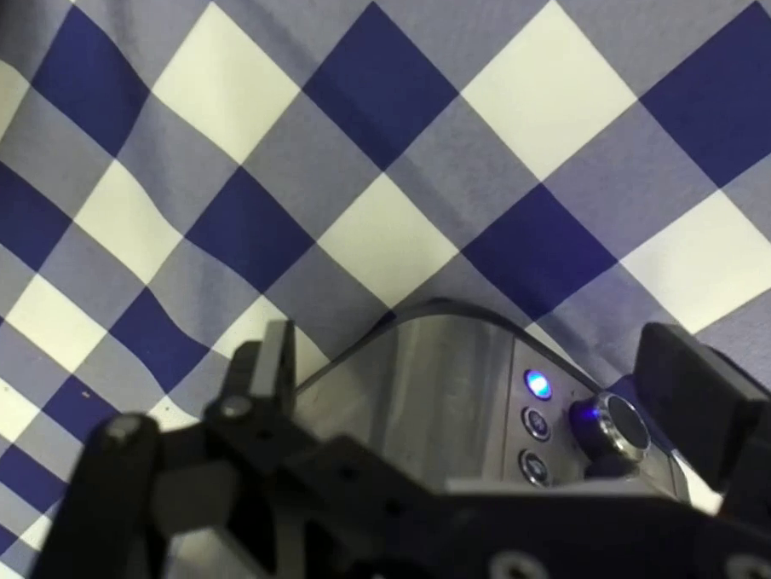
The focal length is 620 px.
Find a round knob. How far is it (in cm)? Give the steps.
Location: (604, 419)
Opposite edges: (598, 395), (617, 455)
Size in the image = sqrt((617 - 598)^2 + (455 - 395)^2) = 63 px
Physical size ≈ 2.3 cm
Distance from the camera = focal length * physical size / size in the image = 620 * 2.3 / 63 = 22.6 cm
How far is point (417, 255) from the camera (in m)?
0.262
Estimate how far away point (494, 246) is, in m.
0.252
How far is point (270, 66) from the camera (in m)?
0.237
